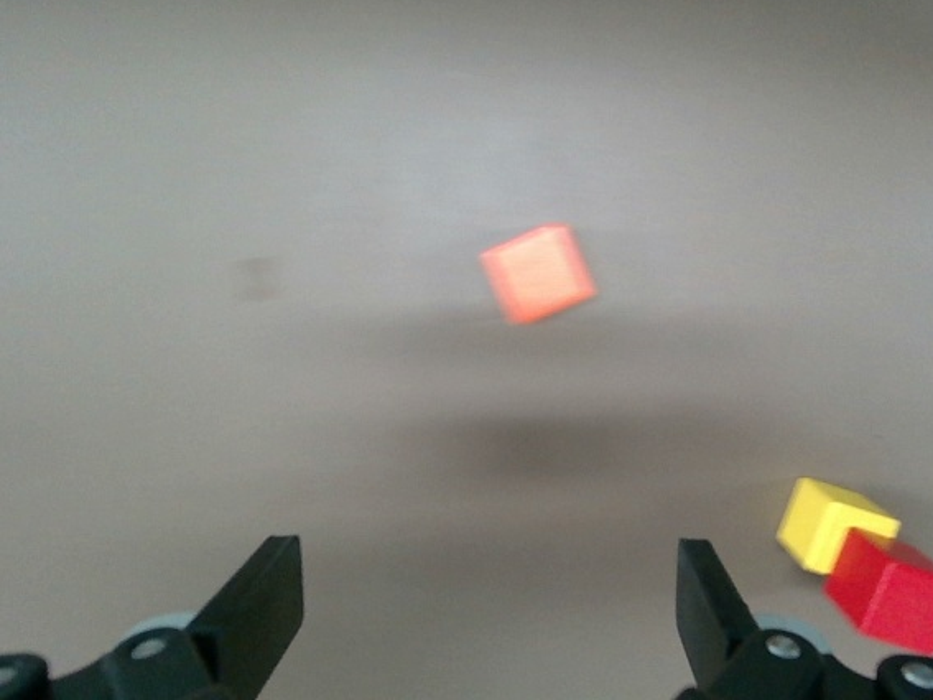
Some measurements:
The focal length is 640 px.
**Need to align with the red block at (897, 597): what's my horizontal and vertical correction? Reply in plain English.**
22.6 centimeters right and 12.4 centimeters down to line up with the red block at (897, 597).

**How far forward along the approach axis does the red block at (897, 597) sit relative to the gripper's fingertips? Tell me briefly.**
Estimated 19.9 centimeters.

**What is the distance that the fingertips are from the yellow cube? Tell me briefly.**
Estimated at 34.1 centimeters.

